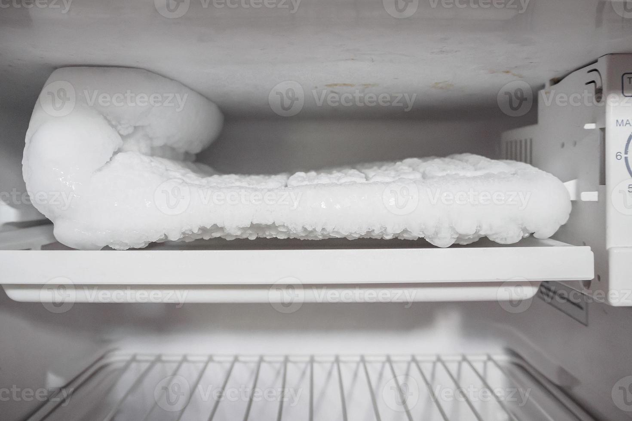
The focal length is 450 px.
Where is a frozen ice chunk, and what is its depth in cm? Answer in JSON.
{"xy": [193, 200], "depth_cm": 30.4}
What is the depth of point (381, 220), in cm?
29.7
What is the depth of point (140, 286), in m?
0.308
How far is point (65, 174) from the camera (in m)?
0.300
